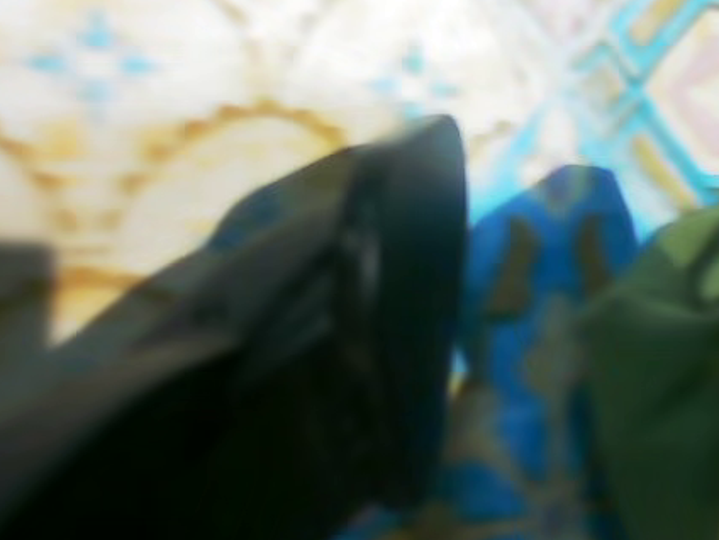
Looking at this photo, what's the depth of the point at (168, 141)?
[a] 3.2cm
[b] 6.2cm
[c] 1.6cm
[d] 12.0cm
[d] 12.0cm

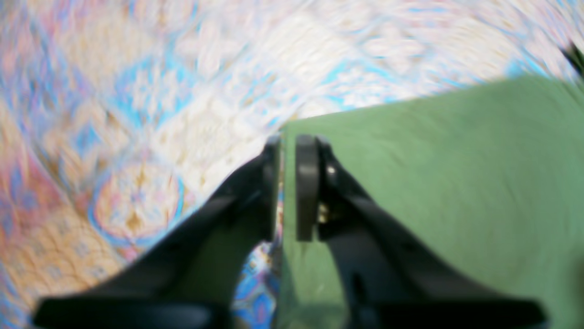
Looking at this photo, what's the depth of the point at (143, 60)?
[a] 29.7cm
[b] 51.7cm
[a] 29.7cm

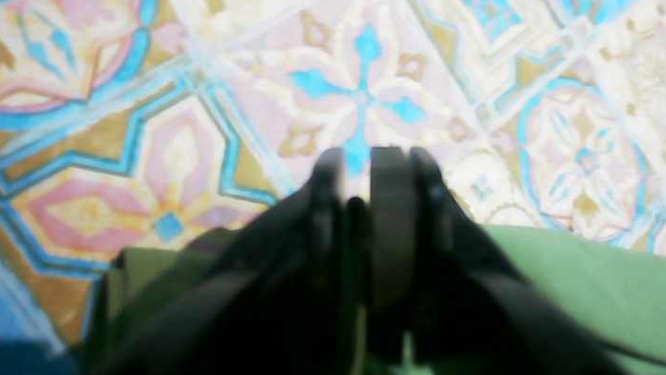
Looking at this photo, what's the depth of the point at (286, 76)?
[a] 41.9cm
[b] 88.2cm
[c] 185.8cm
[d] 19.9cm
[d] 19.9cm

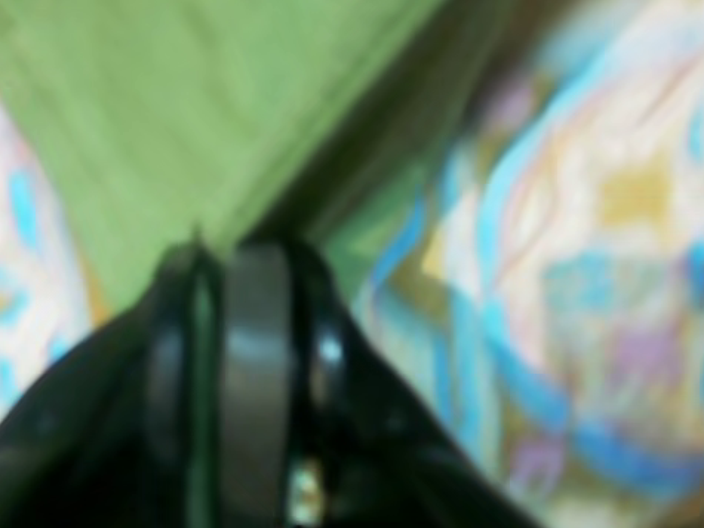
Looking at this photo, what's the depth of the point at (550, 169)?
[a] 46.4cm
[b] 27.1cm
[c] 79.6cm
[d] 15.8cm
[d] 15.8cm

